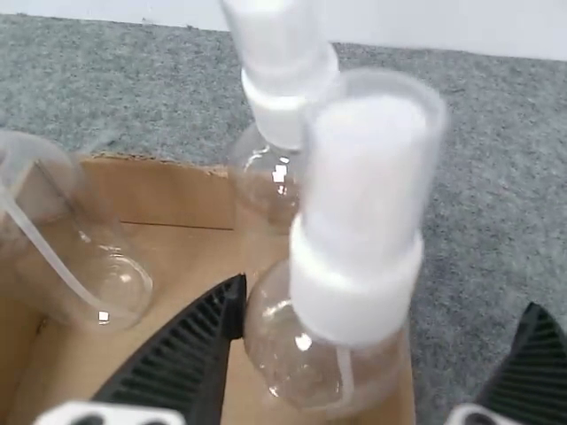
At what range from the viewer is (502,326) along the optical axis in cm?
19.8

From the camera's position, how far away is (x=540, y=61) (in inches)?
11.05

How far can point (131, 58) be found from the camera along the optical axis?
0.959 ft

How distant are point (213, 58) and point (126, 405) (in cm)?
26.0

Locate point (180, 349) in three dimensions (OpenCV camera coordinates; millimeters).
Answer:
(-26, 32, 95)

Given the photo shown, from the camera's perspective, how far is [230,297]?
0.11 metres

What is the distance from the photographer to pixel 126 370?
0.09 m

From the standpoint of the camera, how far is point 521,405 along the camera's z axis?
0.247ft

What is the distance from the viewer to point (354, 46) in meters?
0.29

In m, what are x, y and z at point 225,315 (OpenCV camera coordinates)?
(-0.018, 0.028, 0.108)

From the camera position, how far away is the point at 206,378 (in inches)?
3.64

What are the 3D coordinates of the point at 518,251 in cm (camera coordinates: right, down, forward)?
(12.1, 2.0, 21.4)

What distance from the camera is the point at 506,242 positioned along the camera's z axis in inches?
8.50
